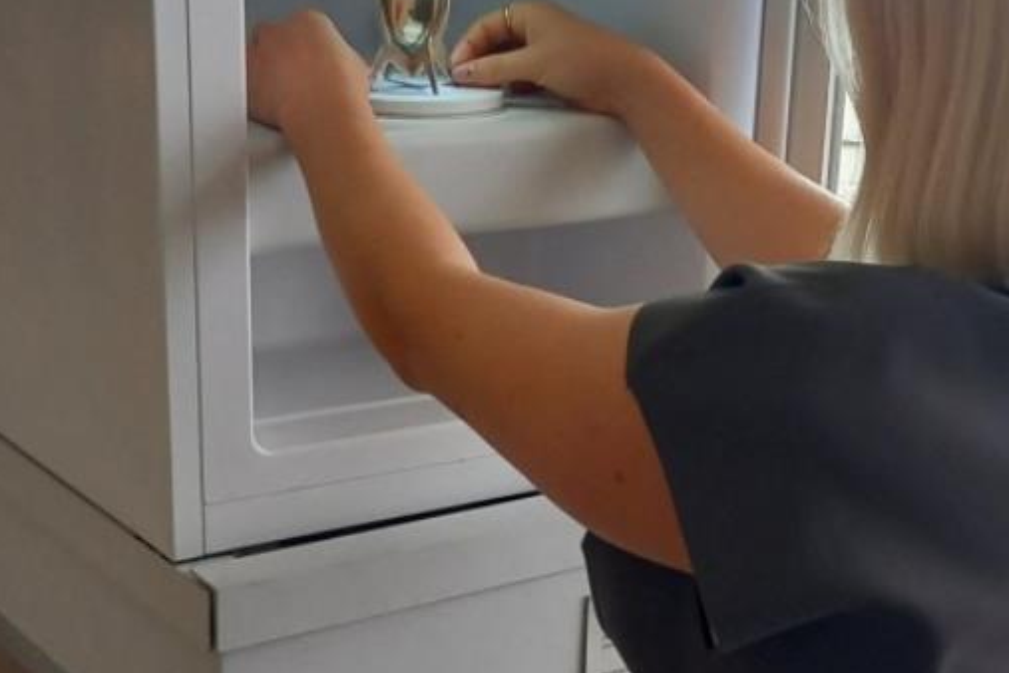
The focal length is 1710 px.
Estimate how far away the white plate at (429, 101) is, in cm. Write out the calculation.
Opposite edges: (369, 99), (505, 101)
Actual span ≈ 8.9 cm
Span in the image = √((505 − 369)² + (101 − 99)²) = 136 px
Distance = focal length × actual span ÷ span in the image = 1710 × 8.9 ÷ 136 = 111.9 cm
